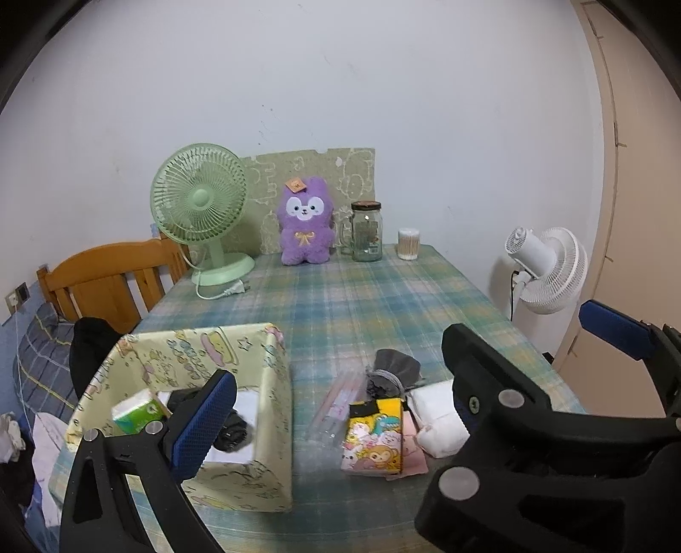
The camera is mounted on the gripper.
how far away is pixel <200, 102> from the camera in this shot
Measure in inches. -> That's 19.0 in.
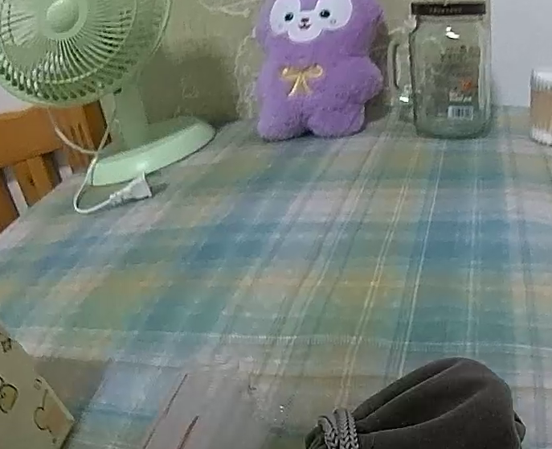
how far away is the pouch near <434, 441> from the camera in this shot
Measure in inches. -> That's 3.5 in.
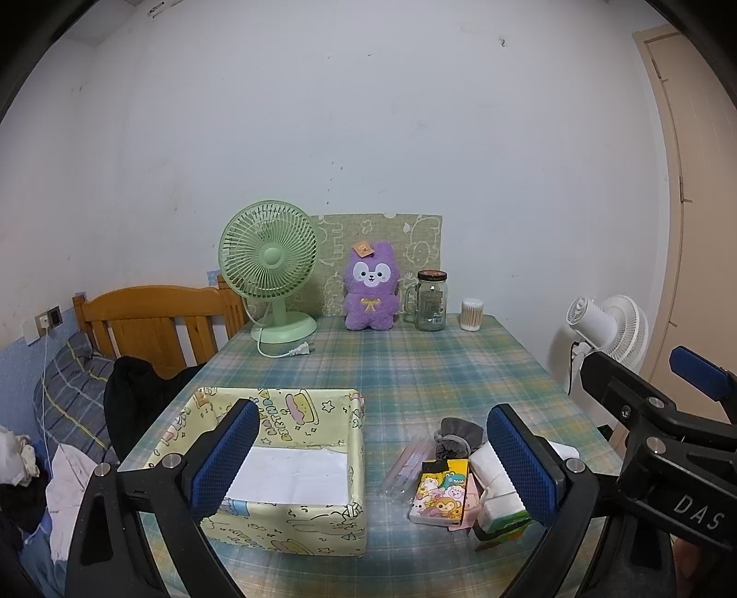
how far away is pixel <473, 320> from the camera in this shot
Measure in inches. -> That's 26.8 in.
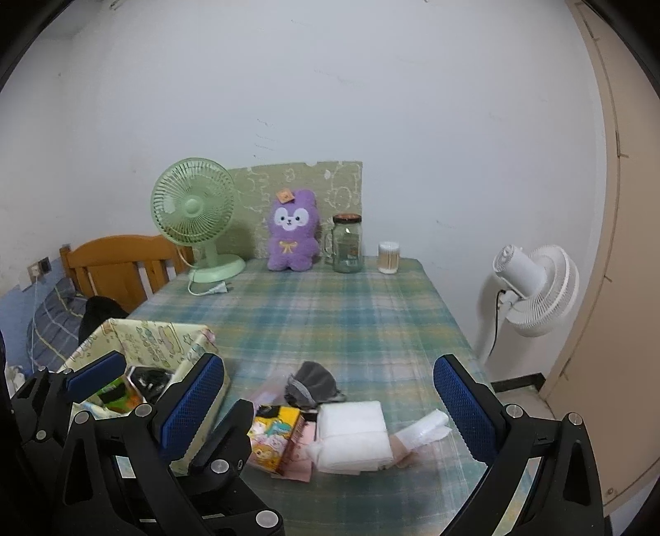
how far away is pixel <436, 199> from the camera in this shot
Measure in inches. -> That's 26.1 in.
